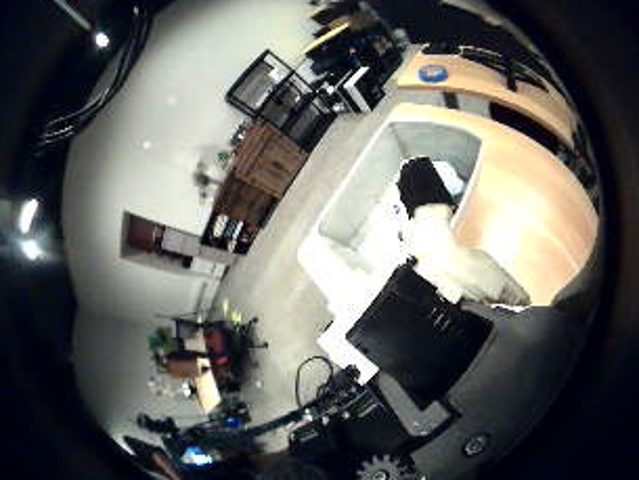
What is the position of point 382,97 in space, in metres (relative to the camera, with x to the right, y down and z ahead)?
(0.871, -1.895, 1.565)

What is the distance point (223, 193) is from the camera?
1927 millimetres

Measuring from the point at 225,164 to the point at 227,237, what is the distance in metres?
1.173

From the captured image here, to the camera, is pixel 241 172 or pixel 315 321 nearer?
pixel 315 321

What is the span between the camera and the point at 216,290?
3159 millimetres

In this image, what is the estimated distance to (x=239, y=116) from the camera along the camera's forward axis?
165.0cm

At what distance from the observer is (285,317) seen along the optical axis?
1661 mm

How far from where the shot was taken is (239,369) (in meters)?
1.854

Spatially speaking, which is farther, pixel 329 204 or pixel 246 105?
pixel 246 105

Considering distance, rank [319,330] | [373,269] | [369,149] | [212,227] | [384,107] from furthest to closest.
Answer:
1. [212,227]
2. [384,107]
3. [319,330]
4. [373,269]
5. [369,149]

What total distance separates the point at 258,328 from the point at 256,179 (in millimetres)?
2038

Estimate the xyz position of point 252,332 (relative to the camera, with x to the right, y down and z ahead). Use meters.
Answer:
(-0.947, 1.338, 1.993)

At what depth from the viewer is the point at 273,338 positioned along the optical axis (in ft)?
5.553

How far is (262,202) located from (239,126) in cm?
114.7

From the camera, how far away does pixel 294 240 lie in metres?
1.917

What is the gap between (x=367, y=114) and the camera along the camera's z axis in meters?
1.674

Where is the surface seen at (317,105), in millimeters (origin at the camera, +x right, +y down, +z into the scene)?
(-12, -2263, 2163)

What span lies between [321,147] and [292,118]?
2.083 feet

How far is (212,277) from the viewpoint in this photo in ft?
9.769

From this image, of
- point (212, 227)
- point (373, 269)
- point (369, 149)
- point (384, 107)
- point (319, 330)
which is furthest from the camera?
point (212, 227)

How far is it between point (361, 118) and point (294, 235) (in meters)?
1.787

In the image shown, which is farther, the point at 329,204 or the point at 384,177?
the point at 384,177

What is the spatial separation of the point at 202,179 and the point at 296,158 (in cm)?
140.9
